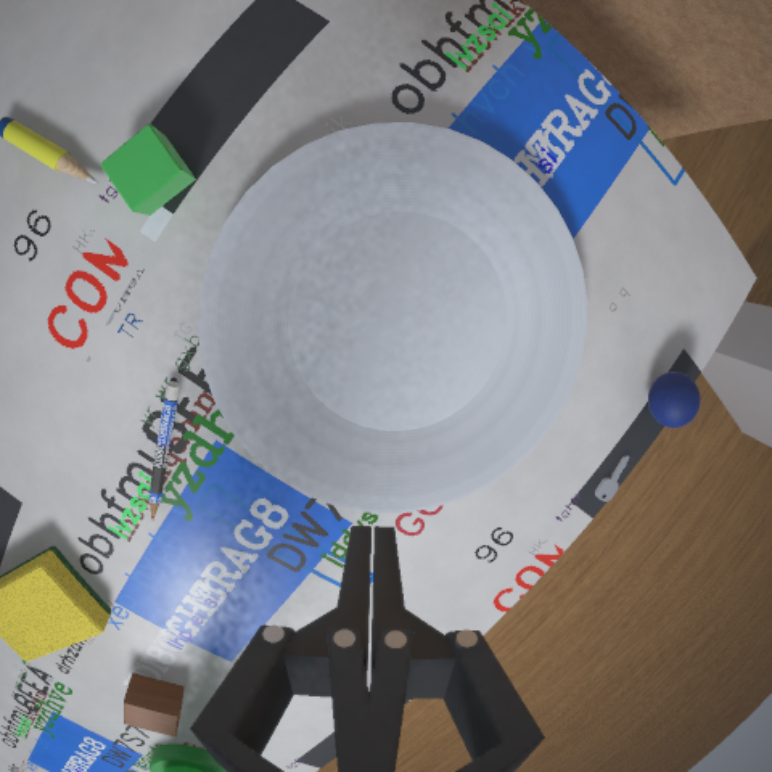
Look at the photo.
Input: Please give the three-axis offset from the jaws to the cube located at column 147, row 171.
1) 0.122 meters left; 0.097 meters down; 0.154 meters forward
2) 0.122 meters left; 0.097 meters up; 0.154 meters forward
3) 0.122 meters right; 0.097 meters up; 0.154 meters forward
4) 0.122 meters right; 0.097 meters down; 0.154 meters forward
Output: 2
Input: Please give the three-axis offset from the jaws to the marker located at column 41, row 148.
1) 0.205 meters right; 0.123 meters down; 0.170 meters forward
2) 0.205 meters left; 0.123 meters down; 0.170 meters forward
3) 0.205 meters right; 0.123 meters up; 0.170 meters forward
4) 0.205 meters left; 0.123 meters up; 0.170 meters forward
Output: 4
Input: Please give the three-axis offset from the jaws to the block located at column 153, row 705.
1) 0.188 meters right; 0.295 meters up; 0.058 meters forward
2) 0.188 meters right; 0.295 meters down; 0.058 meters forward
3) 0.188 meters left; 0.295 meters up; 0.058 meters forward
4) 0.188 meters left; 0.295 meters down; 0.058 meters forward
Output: 4
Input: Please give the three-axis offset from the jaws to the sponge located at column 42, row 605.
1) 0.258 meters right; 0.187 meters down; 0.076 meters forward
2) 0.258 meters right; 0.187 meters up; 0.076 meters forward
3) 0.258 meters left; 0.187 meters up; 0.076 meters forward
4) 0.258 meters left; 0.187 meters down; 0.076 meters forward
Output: 4
